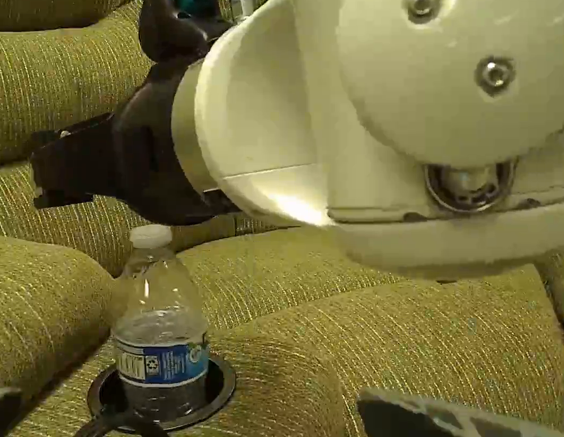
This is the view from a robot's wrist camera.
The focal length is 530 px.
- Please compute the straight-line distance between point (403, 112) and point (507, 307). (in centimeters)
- 59.3 centimeters
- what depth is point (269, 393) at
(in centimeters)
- 36.2 centimeters
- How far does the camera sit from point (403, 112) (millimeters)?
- 115 millimeters
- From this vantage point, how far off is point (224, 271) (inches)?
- 28.1 inches
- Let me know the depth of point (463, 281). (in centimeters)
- 68.7 centimeters
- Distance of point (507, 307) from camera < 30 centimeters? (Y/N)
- N
